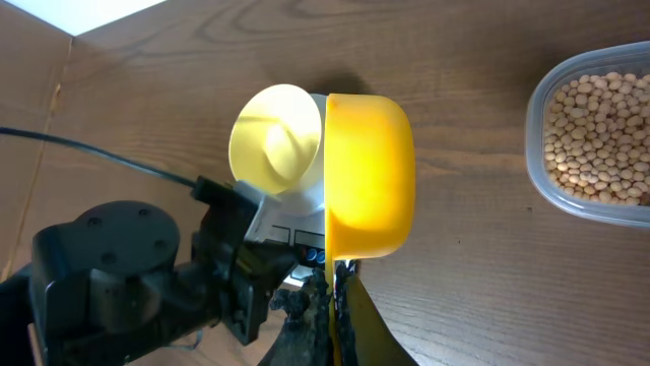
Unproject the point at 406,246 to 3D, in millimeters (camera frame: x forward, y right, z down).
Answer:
(332, 86, 66)

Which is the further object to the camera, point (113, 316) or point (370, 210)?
point (113, 316)

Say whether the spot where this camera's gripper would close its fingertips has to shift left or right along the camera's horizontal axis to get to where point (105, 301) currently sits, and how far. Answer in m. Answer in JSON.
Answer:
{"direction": "left", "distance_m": 0.122}

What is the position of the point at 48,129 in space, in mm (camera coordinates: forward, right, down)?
(821, -688, -130)

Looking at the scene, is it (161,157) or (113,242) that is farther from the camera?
(161,157)

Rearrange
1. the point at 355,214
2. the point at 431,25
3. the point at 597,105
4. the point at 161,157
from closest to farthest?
the point at 355,214 < the point at 597,105 < the point at 431,25 < the point at 161,157

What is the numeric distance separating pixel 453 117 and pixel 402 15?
0.145 meters

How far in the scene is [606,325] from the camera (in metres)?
0.248

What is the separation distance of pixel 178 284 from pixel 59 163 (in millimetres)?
712

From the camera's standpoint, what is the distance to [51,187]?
742mm

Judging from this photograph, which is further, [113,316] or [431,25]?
[431,25]

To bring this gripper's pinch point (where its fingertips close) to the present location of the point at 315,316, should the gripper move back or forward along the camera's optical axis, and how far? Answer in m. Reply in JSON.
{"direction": "back", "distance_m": 0.022}

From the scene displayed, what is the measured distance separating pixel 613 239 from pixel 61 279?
37.1 centimetres

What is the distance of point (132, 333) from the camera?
21.6cm

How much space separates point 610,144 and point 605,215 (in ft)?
0.172

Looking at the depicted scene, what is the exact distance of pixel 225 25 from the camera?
0.548m

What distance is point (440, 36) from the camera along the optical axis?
1.178 ft

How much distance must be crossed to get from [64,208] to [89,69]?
0.333 m

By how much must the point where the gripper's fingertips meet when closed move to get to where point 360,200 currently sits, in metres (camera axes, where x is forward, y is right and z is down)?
(0.000, 0.011, -0.029)

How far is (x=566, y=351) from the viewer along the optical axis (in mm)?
256

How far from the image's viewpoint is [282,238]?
0.383 m

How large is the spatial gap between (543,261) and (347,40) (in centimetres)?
32.5

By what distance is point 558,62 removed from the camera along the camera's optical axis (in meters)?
0.298

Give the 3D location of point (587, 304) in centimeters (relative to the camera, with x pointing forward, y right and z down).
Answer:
(25.6, 20.8, 9.6)

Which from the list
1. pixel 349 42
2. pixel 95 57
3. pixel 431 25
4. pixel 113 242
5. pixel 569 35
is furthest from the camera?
pixel 95 57

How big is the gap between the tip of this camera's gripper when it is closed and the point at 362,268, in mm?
266

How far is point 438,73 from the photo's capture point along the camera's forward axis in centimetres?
35.2
